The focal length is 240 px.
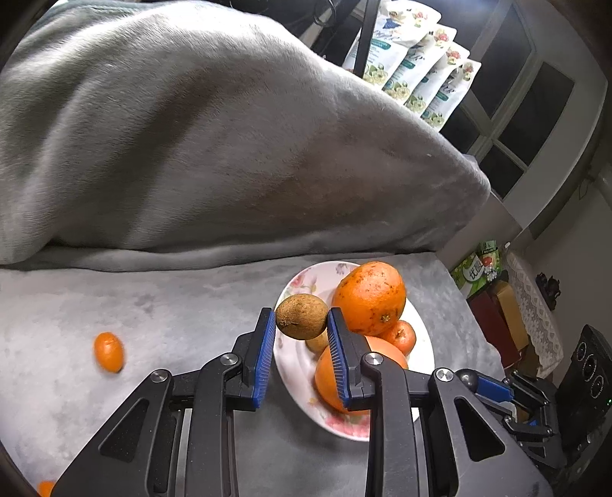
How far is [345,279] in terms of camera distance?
0.671 feet

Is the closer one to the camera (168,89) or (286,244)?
(168,89)

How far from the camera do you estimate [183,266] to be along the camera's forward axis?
201 mm

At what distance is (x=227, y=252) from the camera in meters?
0.22

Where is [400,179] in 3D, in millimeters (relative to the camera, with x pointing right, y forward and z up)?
(107, 230, 81)

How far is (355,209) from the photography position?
24.8cm

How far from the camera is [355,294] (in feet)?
0.61

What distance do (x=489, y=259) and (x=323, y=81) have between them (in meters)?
0.77

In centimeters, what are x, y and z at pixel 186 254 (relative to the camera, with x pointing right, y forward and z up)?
(-10.9, 20.4, 0.0)

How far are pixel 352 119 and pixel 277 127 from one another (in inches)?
2.31

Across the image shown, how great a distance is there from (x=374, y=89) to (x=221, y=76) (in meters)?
0.12

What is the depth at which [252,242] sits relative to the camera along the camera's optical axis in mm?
233

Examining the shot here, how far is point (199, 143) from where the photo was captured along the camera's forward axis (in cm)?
13.2

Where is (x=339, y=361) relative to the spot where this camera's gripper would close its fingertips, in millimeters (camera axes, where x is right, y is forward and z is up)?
(15, -45, -8)

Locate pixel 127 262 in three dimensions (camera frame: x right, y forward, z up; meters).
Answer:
(-0.157, 0.170, -0.008)

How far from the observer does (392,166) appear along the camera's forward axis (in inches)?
8.25

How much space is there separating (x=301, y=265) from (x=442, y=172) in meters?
0.21

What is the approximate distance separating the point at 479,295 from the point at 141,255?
0.89m

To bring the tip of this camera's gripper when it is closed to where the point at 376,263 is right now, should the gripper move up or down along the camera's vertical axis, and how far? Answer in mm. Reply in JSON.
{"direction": "up", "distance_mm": 26}

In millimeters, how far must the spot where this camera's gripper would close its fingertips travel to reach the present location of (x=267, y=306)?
86

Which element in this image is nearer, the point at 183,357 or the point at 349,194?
the point at 183,357

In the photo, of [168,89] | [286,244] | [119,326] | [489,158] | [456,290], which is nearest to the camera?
[168,89]

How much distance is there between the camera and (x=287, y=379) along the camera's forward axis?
0.15m

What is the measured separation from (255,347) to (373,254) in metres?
0.28

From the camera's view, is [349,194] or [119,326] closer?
[119,326]

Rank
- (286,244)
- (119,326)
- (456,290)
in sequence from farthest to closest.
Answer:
(456,290) > (286,244) > (119,326)

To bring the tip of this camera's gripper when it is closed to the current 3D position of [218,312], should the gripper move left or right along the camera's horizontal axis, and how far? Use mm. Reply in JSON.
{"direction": "left", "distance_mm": 70}
